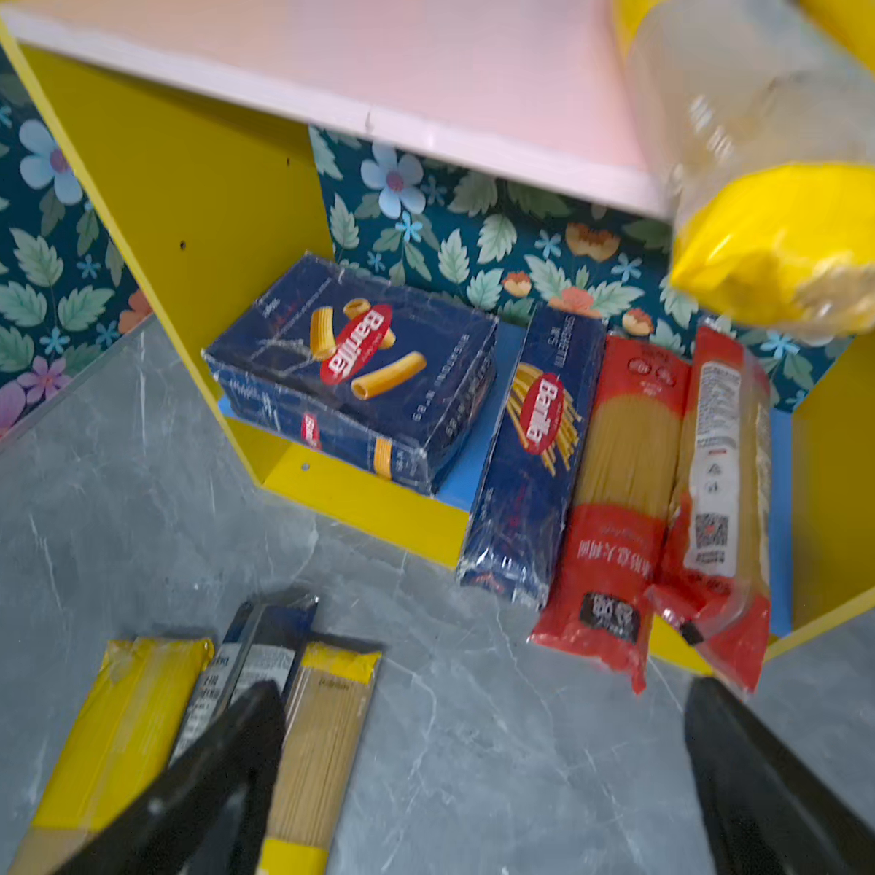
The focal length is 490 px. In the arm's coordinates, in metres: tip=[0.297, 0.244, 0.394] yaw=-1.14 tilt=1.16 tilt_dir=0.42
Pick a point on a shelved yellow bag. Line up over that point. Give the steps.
Shelved yellow bag: at (841, 229)
Where the gripper would land: (465, 815)
Gap right in the picture ~ 0.077 m
Gap up in the picture ~ 0.075 m
Picture right, in the arm's axes = (cos(yaw), sin(yaw)) = (cos(-1.14), sin(-1.14)) = (0.418, -0.909)
Picture up, in the arm's axes = (-sin(yaw), cos(yaw)) = (0.909, 0.418)
Move = gap right * picture right + gap up * picture up = 0.077 * (0.418, -0.909) + 0.075 * (0.909, 0.418) = (0.100, -0.039) m
Target = tip + move = (0.297, 0.244) + (0.100, -0.039) = (0.397, 0.205) m
Distance to move = sqrt(0.100**2 + (-0.039)**2) = 0.107 m
Lined up to begin with (within 0.02 m)? 0.107 >= 0.02, so no
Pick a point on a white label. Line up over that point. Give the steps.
White label: at (714, 475)
Where the gripper would land: (465, 815)
Gap right in the picture ~ 0.176 m
Gap up in the picture ~ 0.173 m
Picture right, in the arm's axes = (cos(yaw), sin(yaw)) = (cos(-1.14), sin(-1.14)) = (0.418, -0.909)
Picture up, in the arm's axes = (-sin(yaw), cos(yaw)) = (0.909, 0.418)
Move = gap right * picture right + gap up * picture up = 0.176 * (0.418, -0.909) + 0.173 * (0.909, 0.418) = (0.231, -0.088) m
Target = tip + move = (0.297, 0.244) + (0.231, -0.088) = (0.528, 0.156) m
Distance to move = sqrt(0.231**2 + (-0.088)**2) = 0.247 m
Lined up to begin with (within 0.02 m)? 0.247 >= 0.02, so no
